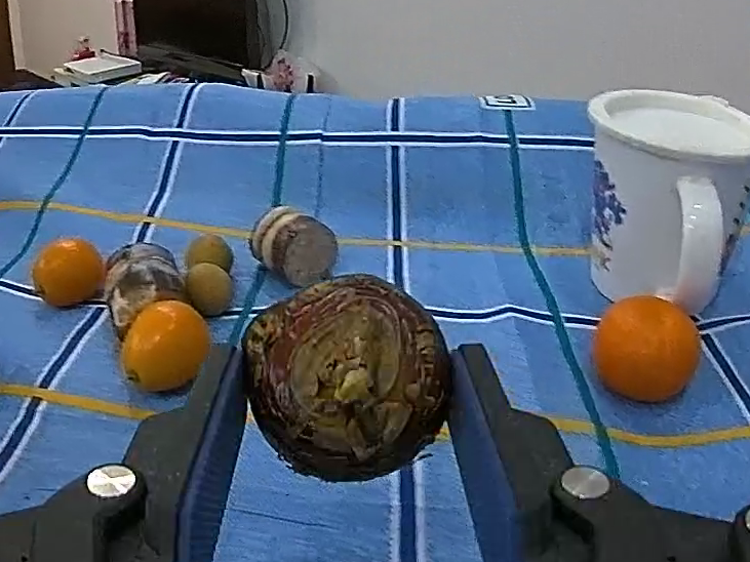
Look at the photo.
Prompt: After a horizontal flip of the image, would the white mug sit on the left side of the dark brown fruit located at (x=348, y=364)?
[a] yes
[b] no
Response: a

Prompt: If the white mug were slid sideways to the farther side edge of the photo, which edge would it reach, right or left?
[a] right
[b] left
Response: b

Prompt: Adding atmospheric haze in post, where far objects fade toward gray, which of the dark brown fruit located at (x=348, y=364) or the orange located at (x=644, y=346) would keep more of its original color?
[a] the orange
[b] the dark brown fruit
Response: b

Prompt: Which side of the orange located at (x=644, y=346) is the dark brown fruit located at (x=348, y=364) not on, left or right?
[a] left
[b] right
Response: b

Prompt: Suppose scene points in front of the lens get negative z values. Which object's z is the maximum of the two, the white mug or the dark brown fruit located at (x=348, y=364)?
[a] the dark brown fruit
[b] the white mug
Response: a

